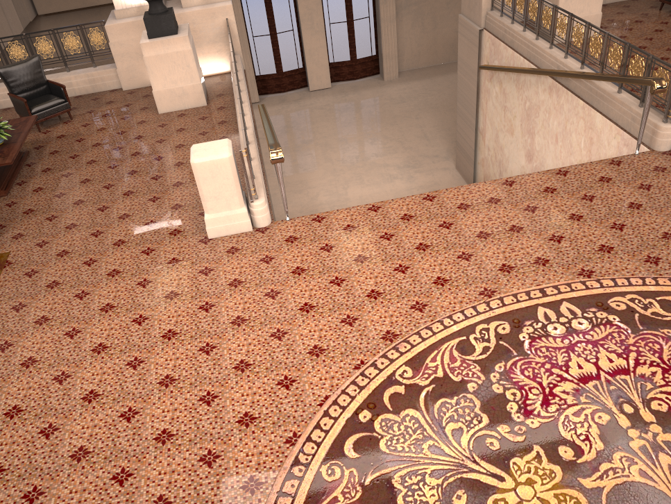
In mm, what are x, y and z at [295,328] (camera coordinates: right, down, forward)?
(-313, 606, 4804)

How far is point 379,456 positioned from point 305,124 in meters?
13.1

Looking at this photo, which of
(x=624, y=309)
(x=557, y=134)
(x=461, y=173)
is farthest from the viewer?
(x=461, y=173)

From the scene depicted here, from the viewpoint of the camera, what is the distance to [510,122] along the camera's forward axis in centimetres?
1007

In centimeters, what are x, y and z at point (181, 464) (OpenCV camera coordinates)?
(-100, 136, 381)

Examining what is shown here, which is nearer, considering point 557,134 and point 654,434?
point 654,434

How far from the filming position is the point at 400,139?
14568 millimetres

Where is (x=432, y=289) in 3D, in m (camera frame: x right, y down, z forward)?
(0.80, 0.31, 5.02)

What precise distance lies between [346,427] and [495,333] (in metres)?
1.37

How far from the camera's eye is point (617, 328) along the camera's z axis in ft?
14.5

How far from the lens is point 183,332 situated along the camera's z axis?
16.1 ft

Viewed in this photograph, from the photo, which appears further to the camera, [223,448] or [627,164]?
[627,164]

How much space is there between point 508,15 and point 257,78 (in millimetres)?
9283

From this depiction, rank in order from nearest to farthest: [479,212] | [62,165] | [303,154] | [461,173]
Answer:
[479,212]
[62,165]
[461,173]
[303,154]

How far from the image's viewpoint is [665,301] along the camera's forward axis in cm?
460

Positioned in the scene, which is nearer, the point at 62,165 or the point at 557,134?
the point at 62,165

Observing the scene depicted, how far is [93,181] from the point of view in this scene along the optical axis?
747cm

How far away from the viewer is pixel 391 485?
3520 mm

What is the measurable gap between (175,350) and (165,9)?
18.8 ft

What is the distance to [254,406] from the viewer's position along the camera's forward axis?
4.16 metres

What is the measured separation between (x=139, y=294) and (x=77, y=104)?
5.64 m

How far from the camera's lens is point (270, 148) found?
18.9 feet

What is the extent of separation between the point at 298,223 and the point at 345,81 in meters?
12.9
